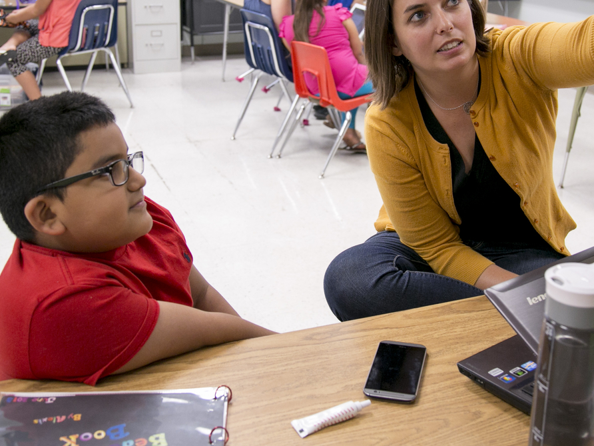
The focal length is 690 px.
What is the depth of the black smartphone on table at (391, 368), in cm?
93.6
